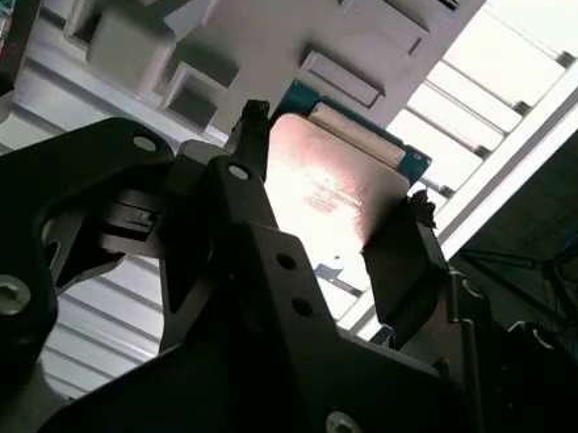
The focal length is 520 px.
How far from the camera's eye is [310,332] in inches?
2.94

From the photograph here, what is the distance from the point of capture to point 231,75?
0.343 m

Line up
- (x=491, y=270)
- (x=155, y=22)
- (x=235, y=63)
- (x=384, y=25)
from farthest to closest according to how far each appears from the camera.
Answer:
(x=491, y=270)
(x=235, y=63)
(x=384, y=25)
(x=155, y=22)

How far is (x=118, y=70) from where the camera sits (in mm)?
215

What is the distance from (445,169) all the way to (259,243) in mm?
325

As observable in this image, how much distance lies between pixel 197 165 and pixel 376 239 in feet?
0.206

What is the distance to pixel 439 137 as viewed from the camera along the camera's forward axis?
37.3cm

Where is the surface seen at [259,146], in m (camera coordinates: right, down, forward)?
(-0.007, -0.017, 0.127)

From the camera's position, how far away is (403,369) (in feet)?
0.273

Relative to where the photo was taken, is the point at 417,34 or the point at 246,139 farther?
the point at 417,34

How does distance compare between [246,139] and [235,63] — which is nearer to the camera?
[246,139]

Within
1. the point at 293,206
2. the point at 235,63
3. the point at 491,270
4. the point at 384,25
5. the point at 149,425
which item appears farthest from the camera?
the point at 491,270

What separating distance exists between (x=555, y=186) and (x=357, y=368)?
4.578 feet

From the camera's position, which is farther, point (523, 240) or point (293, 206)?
point (523, 240)

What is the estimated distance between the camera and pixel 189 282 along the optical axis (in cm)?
10.3

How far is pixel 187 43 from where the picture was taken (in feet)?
1.138

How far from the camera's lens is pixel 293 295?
7.9cm

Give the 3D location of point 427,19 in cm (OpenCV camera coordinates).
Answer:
(8.7, -12.4, 32.4)

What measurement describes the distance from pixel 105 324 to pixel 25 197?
1.489 ft

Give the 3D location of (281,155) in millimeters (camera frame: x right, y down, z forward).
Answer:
(-2, -16, 139)

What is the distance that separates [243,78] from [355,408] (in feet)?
1.028

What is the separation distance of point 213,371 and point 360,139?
8.4 cm

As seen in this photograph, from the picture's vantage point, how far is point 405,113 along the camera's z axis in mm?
366
